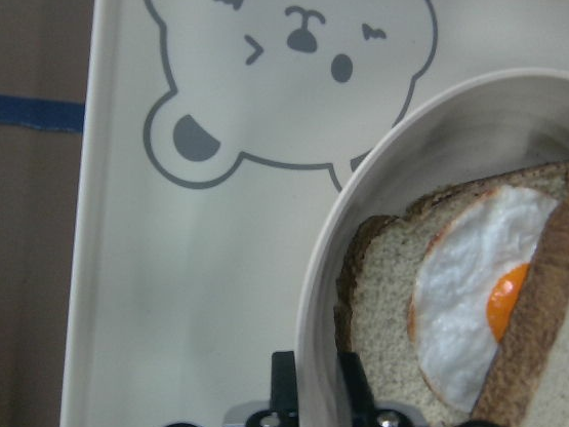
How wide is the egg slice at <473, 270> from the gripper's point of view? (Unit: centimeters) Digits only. 4
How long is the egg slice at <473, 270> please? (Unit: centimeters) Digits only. 8
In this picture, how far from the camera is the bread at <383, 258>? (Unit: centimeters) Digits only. 18
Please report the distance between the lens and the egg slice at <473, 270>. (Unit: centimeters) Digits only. 18
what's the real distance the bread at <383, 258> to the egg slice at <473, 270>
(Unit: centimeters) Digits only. 3
